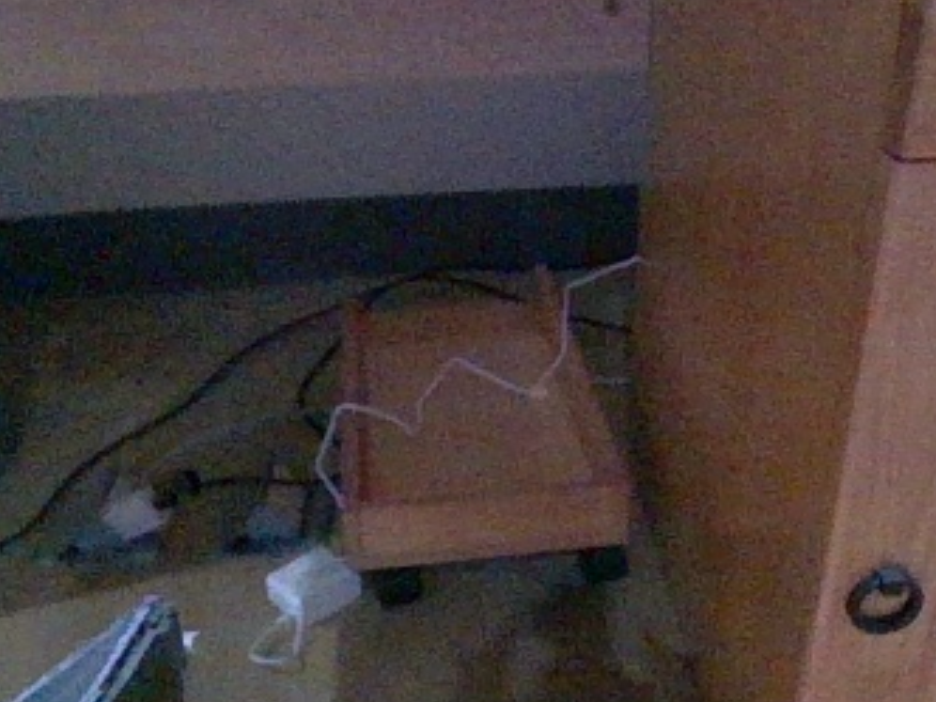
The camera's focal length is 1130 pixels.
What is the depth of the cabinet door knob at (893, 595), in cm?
58.7
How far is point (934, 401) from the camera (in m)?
0.532
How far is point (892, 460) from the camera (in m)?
0.549
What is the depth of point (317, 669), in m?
0.958
